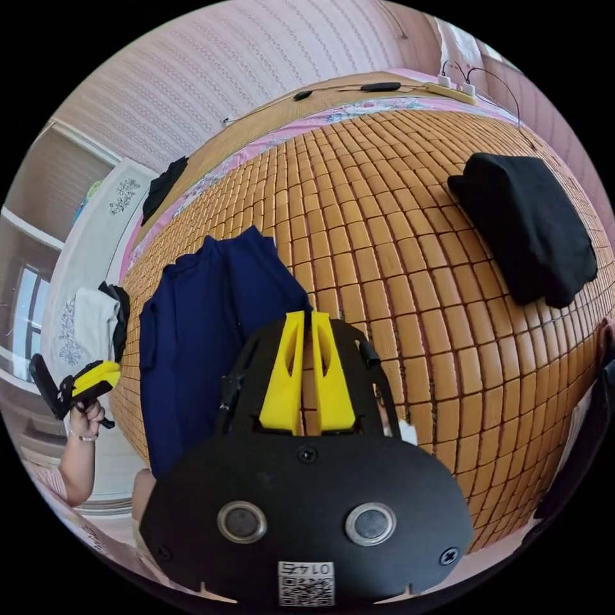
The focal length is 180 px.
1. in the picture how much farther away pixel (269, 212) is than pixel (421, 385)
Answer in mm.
126 mm
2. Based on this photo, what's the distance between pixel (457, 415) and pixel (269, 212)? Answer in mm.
339 mm
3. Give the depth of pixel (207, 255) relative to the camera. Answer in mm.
269 mm
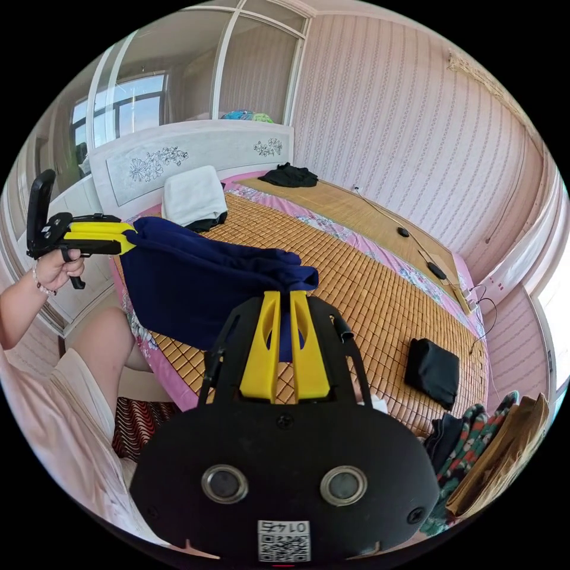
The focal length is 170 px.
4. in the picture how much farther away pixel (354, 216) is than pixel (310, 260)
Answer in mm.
372 mm
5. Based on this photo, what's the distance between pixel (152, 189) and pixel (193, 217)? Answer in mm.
602 mm
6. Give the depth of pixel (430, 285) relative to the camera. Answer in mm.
682 mm
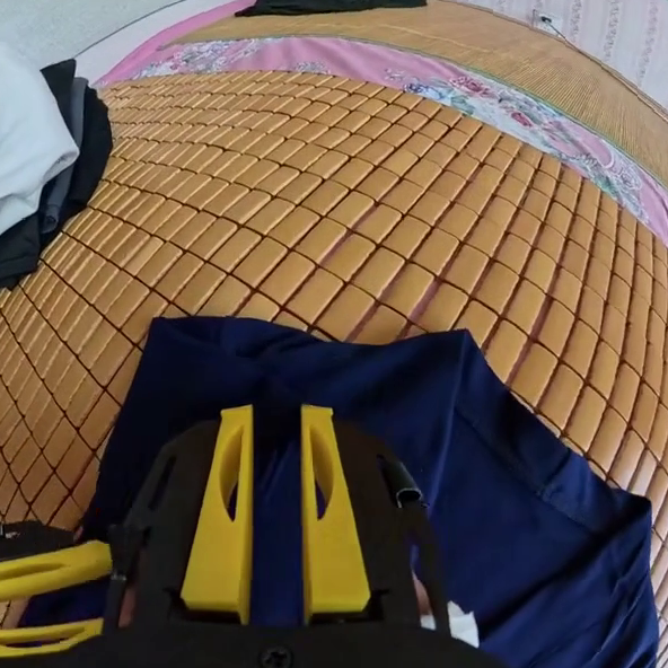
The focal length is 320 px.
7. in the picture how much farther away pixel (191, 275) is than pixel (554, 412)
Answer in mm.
46 mm
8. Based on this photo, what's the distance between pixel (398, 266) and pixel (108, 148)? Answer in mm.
386 mm
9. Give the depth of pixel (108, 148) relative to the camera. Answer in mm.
308 mm
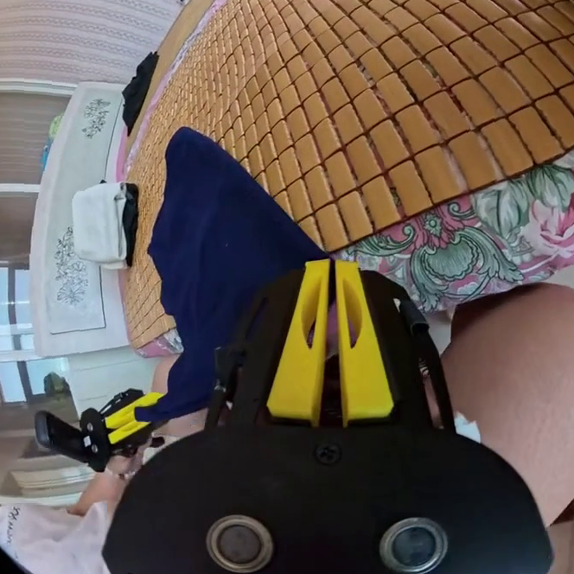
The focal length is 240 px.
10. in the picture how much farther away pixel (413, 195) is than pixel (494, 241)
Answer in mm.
27 mm
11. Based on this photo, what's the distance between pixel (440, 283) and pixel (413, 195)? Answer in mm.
64 mm
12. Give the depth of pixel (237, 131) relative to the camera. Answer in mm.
284 mm
